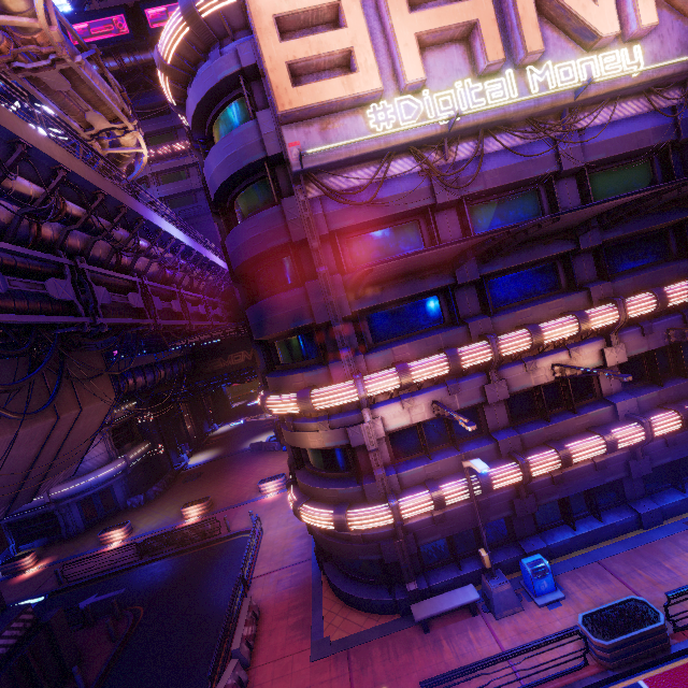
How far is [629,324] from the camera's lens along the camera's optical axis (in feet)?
44.7

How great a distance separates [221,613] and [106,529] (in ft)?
53.8

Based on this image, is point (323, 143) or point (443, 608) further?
point (443, 608)

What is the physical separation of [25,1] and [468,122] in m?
15.0

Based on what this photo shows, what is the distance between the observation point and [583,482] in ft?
45.2

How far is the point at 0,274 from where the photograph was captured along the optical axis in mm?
9578

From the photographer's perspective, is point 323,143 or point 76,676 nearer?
point 323,143

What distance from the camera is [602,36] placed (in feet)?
36.4

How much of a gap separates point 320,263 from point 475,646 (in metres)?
13.9

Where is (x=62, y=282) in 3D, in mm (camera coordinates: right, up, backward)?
(-9762, 2146, -11945)

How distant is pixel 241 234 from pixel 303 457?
9981 mm

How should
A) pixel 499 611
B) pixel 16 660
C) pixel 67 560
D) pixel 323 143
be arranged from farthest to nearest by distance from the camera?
1. pixel 67 560
2. pixel 16 660
3. pixel 499 611
4. pixel 323 143

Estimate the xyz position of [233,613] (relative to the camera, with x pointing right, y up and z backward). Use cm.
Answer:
(-513, -1254, -1602)

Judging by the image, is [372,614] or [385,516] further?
[372,614]

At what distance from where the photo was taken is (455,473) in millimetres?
13234

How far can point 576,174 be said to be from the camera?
44.6ft

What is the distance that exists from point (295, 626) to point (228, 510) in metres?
13.7

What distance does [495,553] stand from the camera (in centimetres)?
1399

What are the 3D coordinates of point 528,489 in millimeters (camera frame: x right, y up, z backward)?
(7269, -5743, -13562)

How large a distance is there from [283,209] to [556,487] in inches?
588

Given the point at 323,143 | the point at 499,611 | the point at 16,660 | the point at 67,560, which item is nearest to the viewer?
the point at 323,143

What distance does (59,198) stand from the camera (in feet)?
37.9

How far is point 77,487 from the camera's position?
28750 mm
